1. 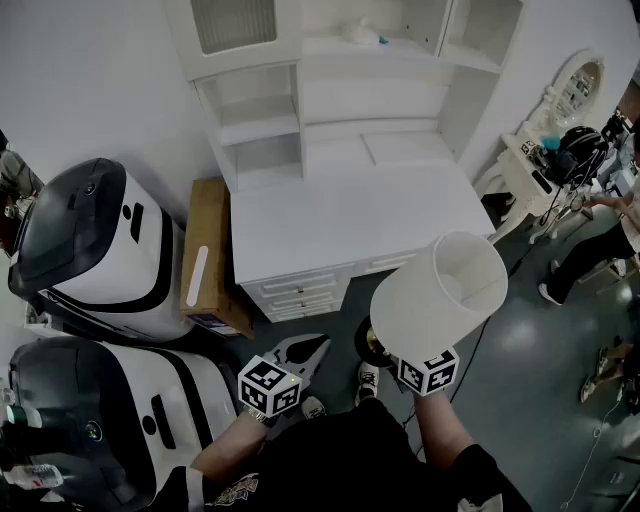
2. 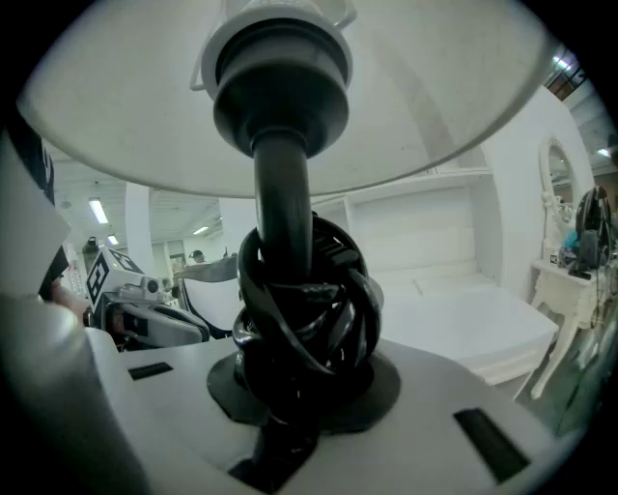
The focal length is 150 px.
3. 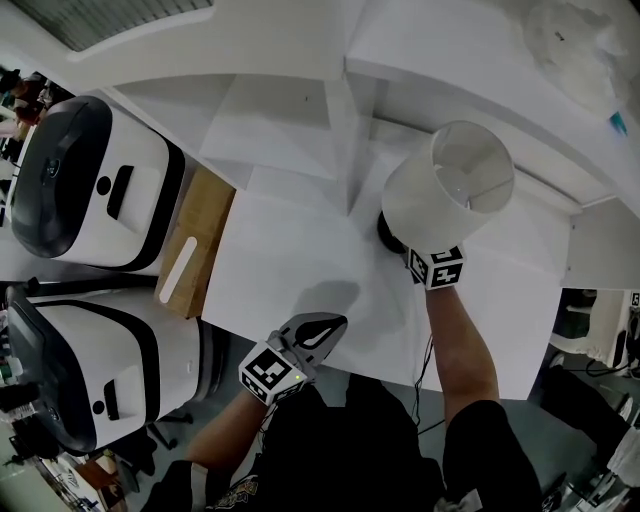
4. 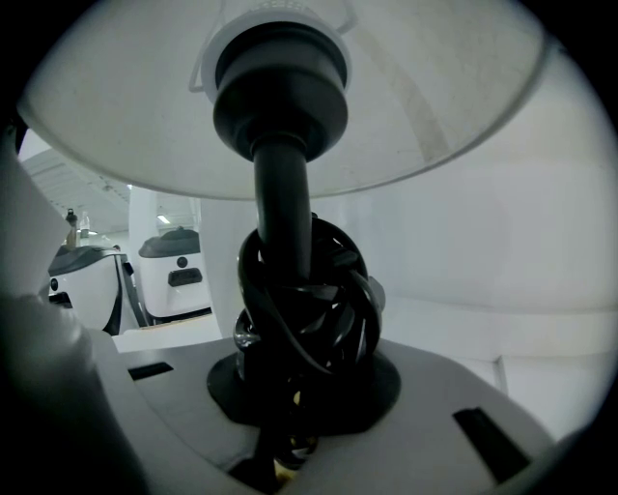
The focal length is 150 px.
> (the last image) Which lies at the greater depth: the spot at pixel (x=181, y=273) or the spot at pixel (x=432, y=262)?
The spot at pixel (x=181, y=273).
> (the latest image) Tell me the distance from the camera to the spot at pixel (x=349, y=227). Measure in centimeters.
27.5 centimeters.
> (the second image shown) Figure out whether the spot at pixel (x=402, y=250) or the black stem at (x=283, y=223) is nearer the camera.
The black stem at (x=283, y=223).
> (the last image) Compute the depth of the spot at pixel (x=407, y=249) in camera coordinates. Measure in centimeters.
19.7 centimeters.
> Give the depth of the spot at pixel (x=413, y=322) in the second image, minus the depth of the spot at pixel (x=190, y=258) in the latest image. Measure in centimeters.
-18.6 centimeters.
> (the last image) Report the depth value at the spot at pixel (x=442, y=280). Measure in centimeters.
15.8 centimeters.
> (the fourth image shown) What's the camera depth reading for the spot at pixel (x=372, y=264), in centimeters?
24.4 centimeters.
